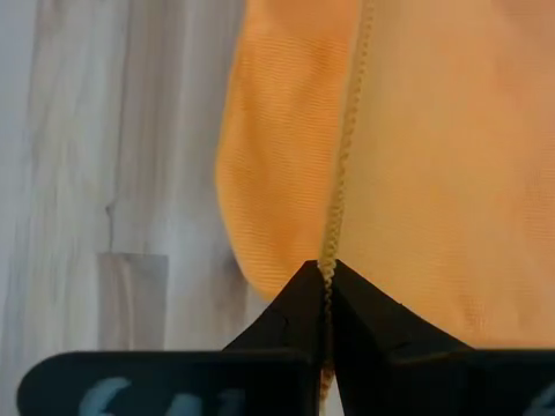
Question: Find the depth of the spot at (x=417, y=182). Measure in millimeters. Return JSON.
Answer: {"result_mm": 195}

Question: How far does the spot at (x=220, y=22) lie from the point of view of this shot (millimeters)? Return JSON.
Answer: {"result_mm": 215}

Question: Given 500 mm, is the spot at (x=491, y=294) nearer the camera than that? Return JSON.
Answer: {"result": true}

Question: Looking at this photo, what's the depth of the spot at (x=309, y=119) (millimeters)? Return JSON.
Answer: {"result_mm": 199}

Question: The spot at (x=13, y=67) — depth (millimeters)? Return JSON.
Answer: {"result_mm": 215}

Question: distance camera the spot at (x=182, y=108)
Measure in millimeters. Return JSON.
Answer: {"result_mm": 211}

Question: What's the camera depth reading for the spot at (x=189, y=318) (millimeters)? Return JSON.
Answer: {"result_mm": 201}

